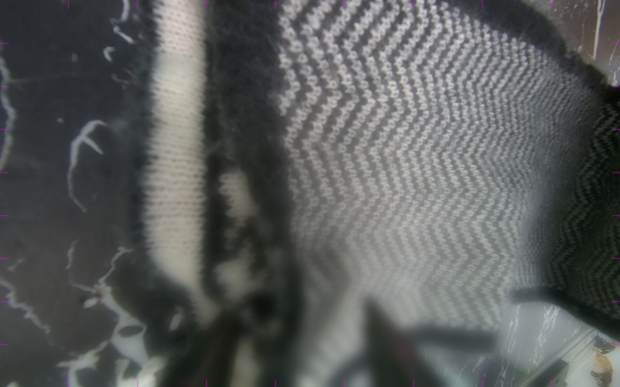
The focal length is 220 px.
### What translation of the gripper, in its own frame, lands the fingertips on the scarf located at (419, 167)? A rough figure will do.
right: 6 cm / up: 5 cm / forward: 4 cm

